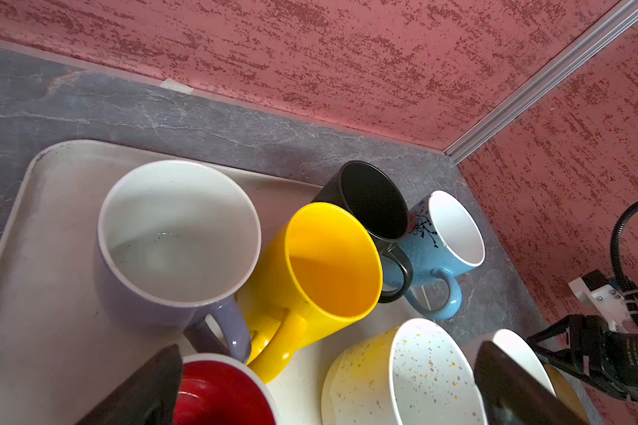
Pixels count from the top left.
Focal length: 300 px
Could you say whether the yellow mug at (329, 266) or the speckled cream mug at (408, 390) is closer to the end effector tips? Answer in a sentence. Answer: Between the yellow mug at (329, 266) and the speckled cream mug at (408, 390), the end effector is closest to the yellow mug.
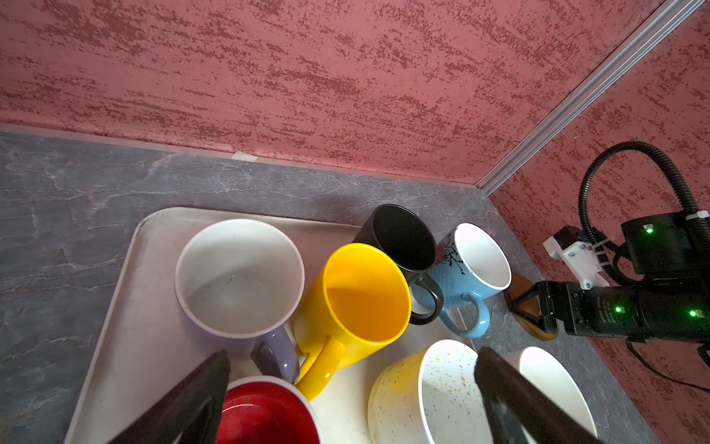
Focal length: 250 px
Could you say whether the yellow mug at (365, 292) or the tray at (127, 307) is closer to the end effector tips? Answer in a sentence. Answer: Between the yellow mug at (365, 292) and the tray at (127, 307), the end effector is closest to the yellow mug.
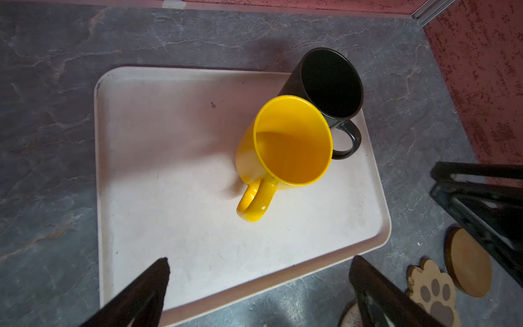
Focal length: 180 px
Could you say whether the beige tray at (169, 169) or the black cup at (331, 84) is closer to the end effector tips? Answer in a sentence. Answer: Between the beige tray at (169, 169) and the black cup at (331, 84), the end effector is closest to the beige tray.
